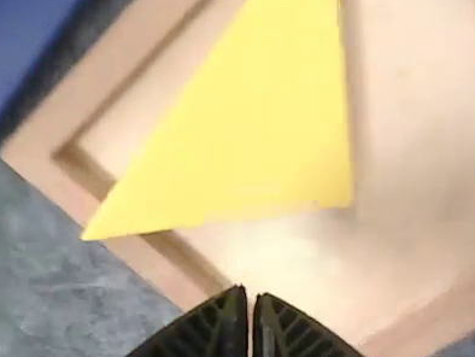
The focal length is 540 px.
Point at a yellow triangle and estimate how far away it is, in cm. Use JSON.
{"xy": [250, 144], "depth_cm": 12.5}
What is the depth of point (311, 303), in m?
0.161
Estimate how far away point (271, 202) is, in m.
0.131
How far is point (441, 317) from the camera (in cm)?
15.6
